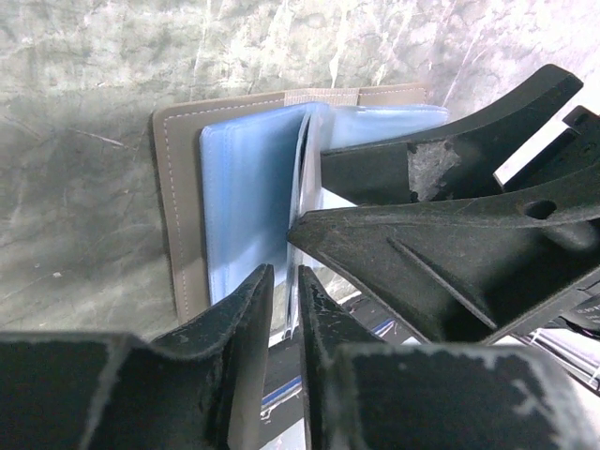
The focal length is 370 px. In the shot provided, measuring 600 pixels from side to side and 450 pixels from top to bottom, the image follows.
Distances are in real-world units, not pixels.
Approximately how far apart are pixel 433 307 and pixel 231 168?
100 mm

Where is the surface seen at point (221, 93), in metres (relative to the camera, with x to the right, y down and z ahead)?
(-0.030, -0.051, 0.140)

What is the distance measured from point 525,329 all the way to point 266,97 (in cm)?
14.0

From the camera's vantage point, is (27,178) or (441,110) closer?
(27,178)

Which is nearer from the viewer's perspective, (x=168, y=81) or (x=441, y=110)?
(x=168, y=81)

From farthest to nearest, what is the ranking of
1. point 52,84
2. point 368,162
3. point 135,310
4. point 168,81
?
point 368,162
point 135,310
point 168,81
point 52,84

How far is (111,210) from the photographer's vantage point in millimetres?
132

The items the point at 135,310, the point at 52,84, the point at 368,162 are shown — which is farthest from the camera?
the point at 368,162

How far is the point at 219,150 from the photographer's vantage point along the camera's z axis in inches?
5.79

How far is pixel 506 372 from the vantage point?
3.4 cm

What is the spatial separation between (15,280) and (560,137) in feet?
0.747

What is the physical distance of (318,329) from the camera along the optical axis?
8.6 centimetres

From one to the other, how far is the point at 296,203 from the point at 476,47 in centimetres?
20.3

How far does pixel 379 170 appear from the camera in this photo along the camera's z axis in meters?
0.181

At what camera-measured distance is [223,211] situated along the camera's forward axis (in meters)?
0.162

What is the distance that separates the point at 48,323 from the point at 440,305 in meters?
0.149

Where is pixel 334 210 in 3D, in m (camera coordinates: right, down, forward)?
(0.013, -0.006, 0.134)

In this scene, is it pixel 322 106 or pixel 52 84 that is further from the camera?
pixel 322 106

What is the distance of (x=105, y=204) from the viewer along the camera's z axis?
0.424ft

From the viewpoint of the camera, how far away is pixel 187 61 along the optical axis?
0.127m

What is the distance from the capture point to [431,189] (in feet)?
0.603

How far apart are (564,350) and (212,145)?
81.6 cm

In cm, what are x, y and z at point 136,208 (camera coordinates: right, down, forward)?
(-6.1, -0.7, 13.8)
